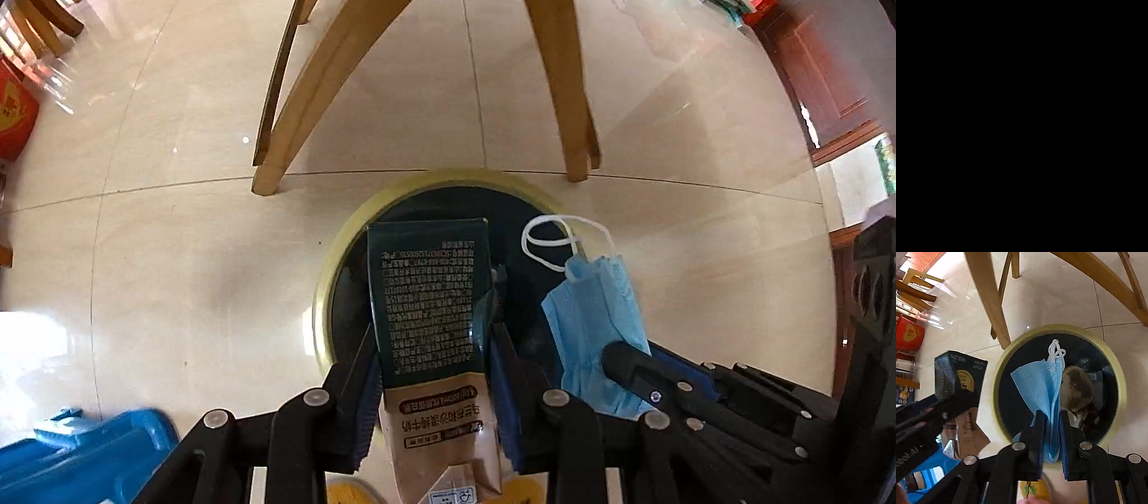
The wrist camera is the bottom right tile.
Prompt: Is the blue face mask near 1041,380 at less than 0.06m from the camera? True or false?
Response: false

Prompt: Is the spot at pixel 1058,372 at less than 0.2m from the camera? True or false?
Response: true

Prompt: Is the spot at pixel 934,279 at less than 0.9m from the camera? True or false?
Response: false

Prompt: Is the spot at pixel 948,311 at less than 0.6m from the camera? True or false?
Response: false

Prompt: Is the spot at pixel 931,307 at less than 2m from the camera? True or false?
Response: true

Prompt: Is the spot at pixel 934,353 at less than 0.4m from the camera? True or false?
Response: false

